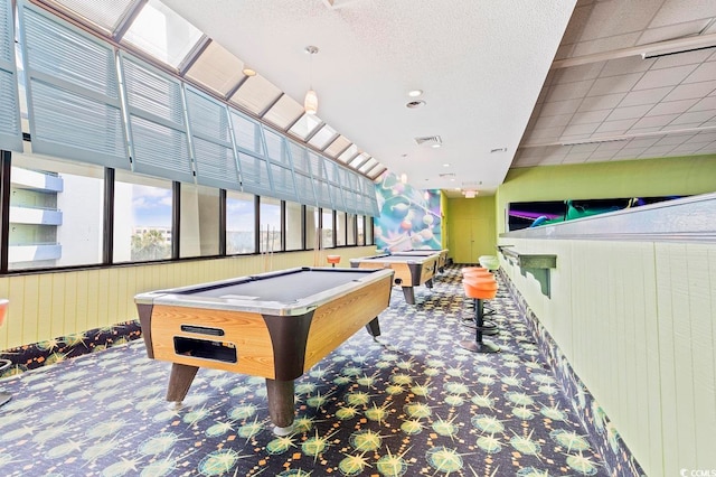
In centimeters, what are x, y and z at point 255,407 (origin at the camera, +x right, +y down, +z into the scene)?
(-68, 112, 204)

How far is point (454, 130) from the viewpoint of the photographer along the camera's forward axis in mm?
4766

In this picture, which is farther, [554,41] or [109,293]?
[109,293]

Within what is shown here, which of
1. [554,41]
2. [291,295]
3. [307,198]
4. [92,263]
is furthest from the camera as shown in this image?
[307,198]

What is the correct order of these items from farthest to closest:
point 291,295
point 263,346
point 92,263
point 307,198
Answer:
point 307,198, point 92,263, point 291,295, point 263,346

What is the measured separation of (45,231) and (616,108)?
7921 mm

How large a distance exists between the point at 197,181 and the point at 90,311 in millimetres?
1972

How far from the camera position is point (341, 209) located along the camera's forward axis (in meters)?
8.74

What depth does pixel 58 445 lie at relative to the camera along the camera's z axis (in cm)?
166

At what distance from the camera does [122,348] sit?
3211 mm

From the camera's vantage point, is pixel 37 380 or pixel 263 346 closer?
pixel 263 346

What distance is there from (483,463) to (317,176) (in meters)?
7.00

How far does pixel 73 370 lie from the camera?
264cm

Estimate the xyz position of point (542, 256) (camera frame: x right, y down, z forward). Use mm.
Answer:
(1493, 150, 2492)

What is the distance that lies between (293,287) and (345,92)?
232cm

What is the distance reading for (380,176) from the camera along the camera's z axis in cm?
1140

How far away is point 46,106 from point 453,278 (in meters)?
8.10

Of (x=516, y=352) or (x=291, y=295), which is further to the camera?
(x=516, y=352)

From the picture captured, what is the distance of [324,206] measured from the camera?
7.84 meters

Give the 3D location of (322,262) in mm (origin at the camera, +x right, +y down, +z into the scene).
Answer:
(-866, 591, 7555)

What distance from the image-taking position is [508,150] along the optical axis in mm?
5852

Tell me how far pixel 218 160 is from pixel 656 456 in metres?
5.17

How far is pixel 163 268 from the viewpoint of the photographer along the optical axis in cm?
391
